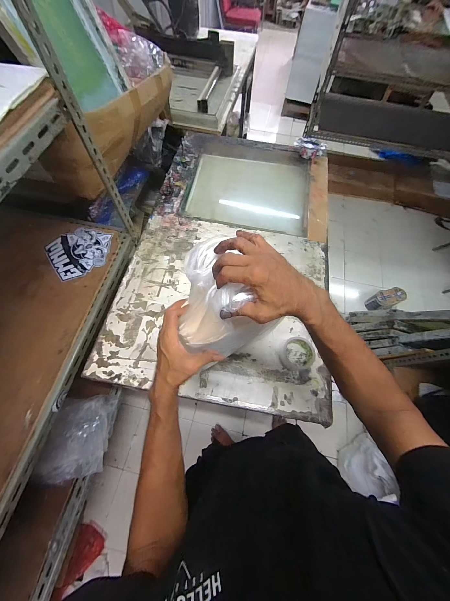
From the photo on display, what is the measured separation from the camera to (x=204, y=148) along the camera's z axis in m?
1.10

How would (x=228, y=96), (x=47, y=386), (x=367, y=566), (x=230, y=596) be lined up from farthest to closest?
(x=228, y=96) → (x=47, y=386) → (x=230, y=596) → (x=367, y=566)

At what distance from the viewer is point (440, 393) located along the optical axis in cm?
87.5

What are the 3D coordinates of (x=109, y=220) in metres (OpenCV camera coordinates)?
(-0.528, -0.364, 1.006)

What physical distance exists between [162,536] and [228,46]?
1.98m

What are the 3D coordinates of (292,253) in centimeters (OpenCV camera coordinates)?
(25.3, -17.7, 82.8)

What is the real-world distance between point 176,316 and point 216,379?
0.33m

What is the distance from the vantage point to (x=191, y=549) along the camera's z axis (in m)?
0.46

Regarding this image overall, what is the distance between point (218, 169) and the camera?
1.01 m

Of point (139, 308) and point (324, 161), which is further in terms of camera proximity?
point (324, 161)

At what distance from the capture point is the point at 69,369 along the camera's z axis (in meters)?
0.60

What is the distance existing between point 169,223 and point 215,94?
1024 mm

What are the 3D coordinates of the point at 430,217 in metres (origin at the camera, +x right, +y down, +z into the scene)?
(1.771, -0.712, 1.888)

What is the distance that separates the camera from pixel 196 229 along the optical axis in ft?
2.81

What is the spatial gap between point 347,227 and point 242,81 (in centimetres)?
129.4

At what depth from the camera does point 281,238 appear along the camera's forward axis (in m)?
0.85

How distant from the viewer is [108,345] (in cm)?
65.5

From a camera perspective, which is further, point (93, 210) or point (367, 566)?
point (93, 210)

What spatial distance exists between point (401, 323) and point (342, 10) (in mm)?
1715

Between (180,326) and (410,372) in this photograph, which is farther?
(410,372)

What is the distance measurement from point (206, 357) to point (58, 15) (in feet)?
3.61

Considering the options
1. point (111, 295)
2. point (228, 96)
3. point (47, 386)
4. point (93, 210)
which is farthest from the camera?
point (228, 96)

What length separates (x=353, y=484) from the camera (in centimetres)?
103.4
